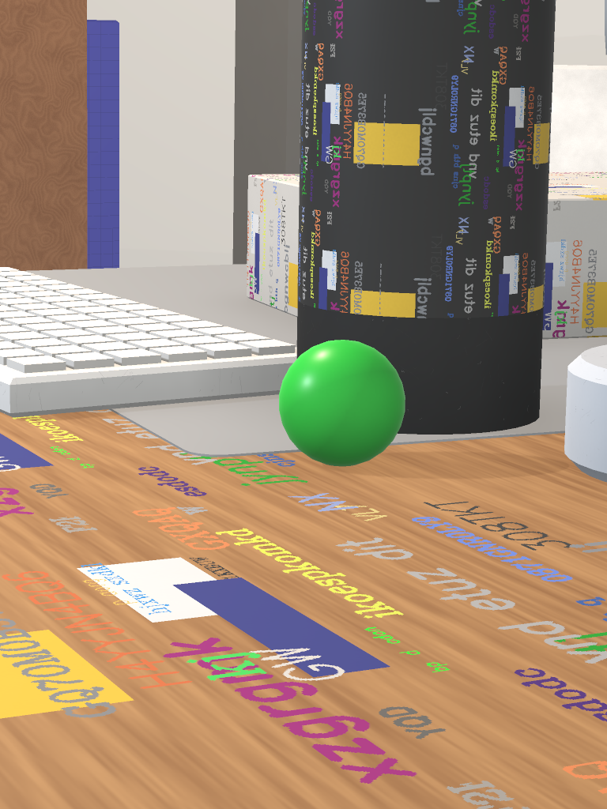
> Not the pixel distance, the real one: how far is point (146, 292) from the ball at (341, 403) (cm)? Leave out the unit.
44.7
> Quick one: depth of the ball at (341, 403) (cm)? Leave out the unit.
61.3
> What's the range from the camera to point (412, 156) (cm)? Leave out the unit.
66.7
